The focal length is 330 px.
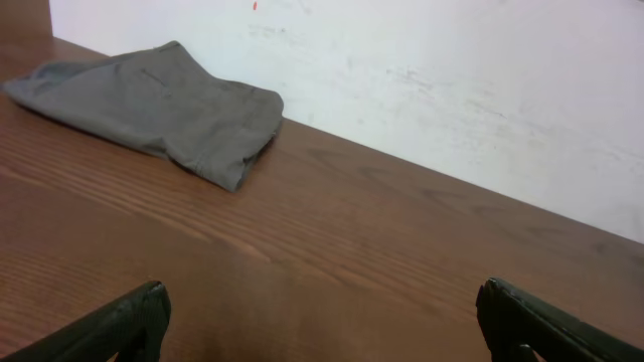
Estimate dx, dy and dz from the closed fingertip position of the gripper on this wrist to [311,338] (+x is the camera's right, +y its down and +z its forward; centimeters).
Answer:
(-1.0, 9.4, 17.0)

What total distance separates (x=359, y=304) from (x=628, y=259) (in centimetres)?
57.1

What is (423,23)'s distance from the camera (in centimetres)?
50.3

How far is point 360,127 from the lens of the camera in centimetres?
60.0

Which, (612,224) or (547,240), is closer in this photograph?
(547,240)

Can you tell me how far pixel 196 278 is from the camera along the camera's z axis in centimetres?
27.8

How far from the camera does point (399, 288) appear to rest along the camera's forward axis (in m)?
0.343

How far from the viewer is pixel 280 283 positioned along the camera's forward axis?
0.301m

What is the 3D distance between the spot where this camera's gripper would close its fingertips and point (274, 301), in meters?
0.205

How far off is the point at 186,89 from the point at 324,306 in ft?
1.300

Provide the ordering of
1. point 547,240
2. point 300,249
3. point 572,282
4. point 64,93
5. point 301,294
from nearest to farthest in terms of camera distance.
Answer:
point 301,294, point 300,249, point 64,93, point 572,282, point 547,240

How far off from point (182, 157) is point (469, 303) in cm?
36.1

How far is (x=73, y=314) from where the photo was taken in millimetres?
224

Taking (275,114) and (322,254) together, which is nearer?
(322,254)

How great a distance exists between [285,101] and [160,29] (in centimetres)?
24.4

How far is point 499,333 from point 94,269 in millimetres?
286

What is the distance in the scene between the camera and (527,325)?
72 mm

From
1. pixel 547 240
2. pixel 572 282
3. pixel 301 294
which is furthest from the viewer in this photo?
pixel 547 240

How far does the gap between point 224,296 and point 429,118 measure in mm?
454

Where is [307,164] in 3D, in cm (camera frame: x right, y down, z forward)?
(-2.6, -2.6, 49.4)

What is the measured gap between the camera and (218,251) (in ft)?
1.012

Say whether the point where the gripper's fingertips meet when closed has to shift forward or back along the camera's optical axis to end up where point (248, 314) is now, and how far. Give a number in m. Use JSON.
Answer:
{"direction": "forward", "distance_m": 0.170}

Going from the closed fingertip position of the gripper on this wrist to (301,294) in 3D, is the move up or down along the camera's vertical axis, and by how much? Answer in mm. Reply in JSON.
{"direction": "down", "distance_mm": 69}

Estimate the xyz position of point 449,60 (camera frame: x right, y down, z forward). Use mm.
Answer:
(201, -195, 524)

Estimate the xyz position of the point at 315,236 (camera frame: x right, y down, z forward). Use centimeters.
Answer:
(-1.0, 6.2, 36.8)

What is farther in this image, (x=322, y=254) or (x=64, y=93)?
(x=64, y=93)

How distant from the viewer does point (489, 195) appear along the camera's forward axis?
613 mm
